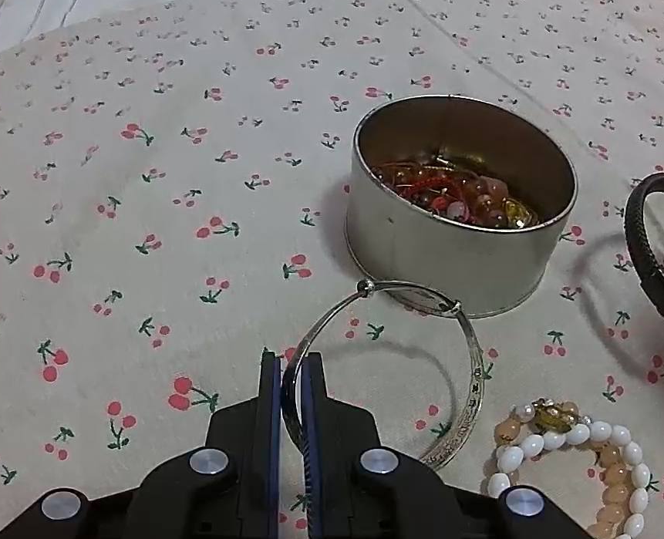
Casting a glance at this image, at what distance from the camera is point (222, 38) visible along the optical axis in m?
0.33

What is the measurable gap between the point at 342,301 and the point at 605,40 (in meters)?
0.36

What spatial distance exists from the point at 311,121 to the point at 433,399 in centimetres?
17.4

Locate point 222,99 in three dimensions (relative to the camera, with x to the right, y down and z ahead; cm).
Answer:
(-6.8, -10.7, 28.0)

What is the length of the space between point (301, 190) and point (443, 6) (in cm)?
26.9

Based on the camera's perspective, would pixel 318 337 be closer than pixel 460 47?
Yes

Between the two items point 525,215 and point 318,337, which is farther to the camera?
point 525,215

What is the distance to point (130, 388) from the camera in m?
0.16

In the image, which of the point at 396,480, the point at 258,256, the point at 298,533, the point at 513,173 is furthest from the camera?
the point at 513,173

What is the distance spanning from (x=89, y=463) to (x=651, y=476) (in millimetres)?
214

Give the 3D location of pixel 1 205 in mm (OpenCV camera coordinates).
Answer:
(-173, -33, 206)

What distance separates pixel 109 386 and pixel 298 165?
0.14m

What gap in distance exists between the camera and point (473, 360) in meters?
0.17

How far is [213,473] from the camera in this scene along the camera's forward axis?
0.07 m

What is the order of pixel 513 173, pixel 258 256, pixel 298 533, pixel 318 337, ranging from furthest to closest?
pixel 513 173, pixel 258 256, pixel 318 337, pixel 298 533

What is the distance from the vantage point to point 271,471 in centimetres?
8.0

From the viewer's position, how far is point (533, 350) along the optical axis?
17.7 centimetres

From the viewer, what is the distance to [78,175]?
223 mm

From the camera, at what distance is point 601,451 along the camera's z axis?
0.499 feet

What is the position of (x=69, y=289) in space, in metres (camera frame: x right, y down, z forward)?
(-0.113, 0.010, 0.184)

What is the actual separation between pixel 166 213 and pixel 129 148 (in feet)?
0.18

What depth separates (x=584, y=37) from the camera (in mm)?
346
